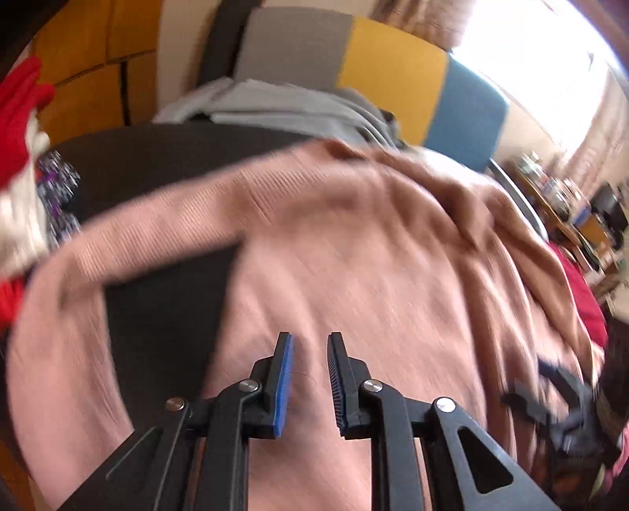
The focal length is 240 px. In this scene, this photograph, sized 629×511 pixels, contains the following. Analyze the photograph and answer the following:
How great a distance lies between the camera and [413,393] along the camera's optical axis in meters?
0.138

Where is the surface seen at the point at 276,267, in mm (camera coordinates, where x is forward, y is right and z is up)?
(176, -24, 5)

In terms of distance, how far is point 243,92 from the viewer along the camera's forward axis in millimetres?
537

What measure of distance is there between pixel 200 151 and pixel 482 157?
1078 mm

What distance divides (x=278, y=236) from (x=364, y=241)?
7.4 cm

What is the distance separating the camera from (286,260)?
0.597 ft

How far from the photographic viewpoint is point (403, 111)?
686mm

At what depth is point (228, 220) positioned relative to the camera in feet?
0.599

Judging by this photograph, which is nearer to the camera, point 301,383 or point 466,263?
point 301,383

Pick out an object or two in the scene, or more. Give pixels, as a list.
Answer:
- red garment (582, 299)
- sleeve (149, 220)

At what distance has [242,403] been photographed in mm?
69

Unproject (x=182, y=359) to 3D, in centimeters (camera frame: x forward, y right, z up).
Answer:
(14.0, -8.6, -5.7)

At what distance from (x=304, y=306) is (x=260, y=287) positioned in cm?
3.2

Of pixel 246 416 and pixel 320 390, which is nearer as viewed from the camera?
pixel 246 416

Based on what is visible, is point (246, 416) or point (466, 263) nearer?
point (246, 416)

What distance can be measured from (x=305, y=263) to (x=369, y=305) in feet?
0.188

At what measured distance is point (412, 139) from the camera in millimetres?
758

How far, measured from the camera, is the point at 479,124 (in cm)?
67.1
